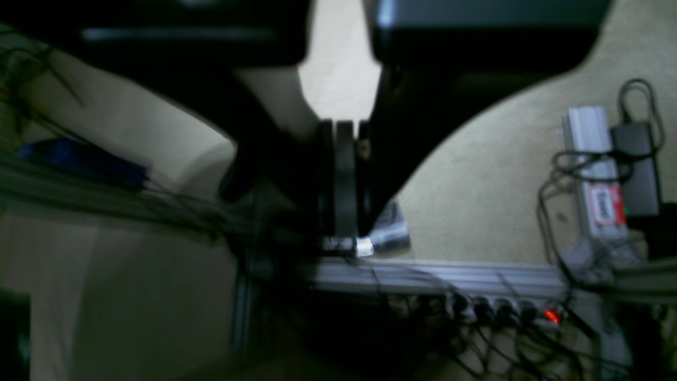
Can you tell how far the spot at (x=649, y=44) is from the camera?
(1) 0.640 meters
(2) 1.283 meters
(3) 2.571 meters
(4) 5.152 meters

(1)

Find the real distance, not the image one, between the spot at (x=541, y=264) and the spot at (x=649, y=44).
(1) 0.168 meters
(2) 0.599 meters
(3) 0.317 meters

(2)

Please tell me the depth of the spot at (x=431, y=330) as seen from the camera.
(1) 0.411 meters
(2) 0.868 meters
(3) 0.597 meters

(3)

